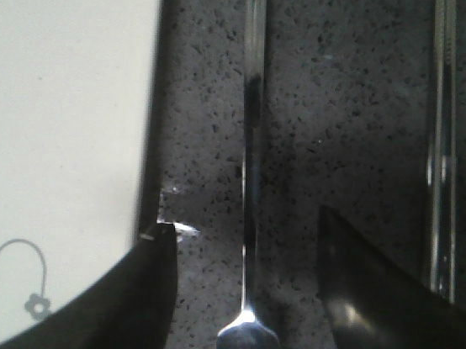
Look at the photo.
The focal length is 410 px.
alignment offset from the gripper's centerline to the spoon at pixel x=246, y=332 - left by 0.1 centimeters and down by 6.3 centimeters
the spoon at pixel x=246, y=332 forward distance from tips along the approach axis - 3.3 centimeters
